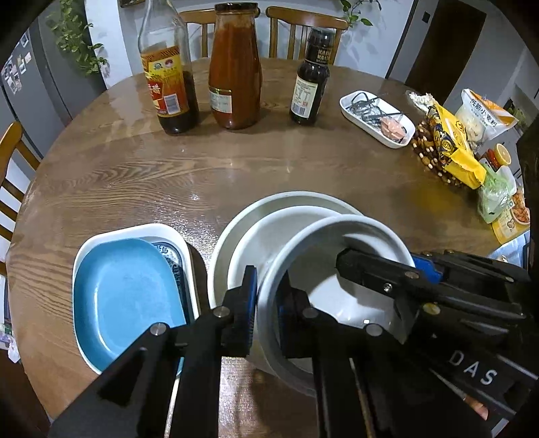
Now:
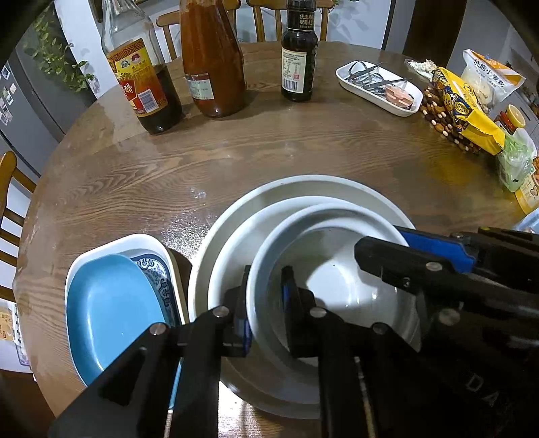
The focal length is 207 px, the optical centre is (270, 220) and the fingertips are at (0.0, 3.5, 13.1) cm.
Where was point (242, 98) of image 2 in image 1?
[255, 116]
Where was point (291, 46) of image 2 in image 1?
[305, 76]
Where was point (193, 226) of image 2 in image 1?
[204, 223]
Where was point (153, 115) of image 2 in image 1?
[174, 117]
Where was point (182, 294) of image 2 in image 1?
[194, 281]
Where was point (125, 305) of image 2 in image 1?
[138, 286]
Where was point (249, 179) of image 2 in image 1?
[256, 189]
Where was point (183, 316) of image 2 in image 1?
[195, 302]
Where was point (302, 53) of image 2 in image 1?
[314, 84]
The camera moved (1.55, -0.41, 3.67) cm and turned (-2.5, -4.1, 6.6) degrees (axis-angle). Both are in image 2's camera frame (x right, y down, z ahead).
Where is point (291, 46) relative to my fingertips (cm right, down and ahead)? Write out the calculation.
Match in image 1: (305, 76)
Lens distortion: too large to triangulate
Depth ≈ 17.5 cm
Right of the camera ≈ 2.4 cm
Down from the camera ≈ -20.1 cm
Offset = (right, down, depth) - fingertips = (2.4, -20.1, 17.5) - (0.0, 3.5, 13.1) = (2.4, -23.6, 4.4) cm
Between the fingers? no
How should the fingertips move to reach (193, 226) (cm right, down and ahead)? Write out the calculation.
Match in image 1: (204, 223)
Lens distortion: small
Corrected for the turn = (204, 223) rotated by (2.5, 4.1, -6.6) degrees = (220, 221)
Parallax in x = 220 - 193 = 27 px
Pixels from centre = 220 - 270 = -50 px
Depth = (focal length · move right - pixels from centre · move ahead) / parallax = (207 · 1.55 - (-50) · 3.67) / 27 = (320.85 - (-183.5)) / 27 = 504.35 / 27 = 18.7 cm
Right of the camera ≈ -7.3 cm
Down from the camera ≈ 0.6 cm
Offset = (right, down, depth) - fingertips = (-7.3, 0.6, 18.7) - (0.0, 3.5, 13.1) = (-7.3, -2.9, 5.6) cm
Between the fingers? no
